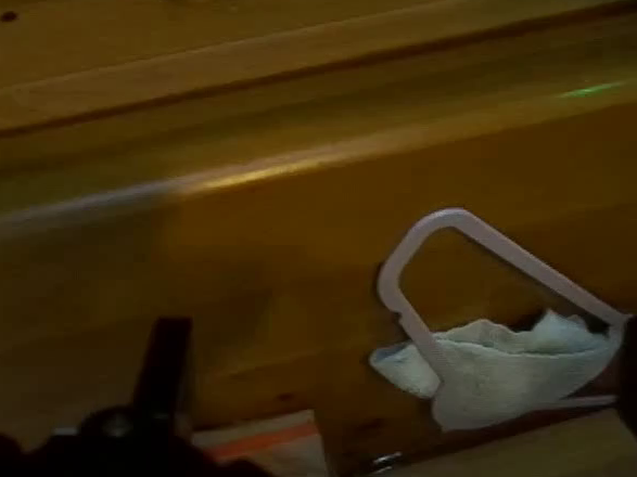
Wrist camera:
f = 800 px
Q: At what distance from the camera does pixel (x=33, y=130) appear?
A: 13.7 inches
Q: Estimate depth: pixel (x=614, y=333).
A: 21.7 inches
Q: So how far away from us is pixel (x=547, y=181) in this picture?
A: 15.9 inches
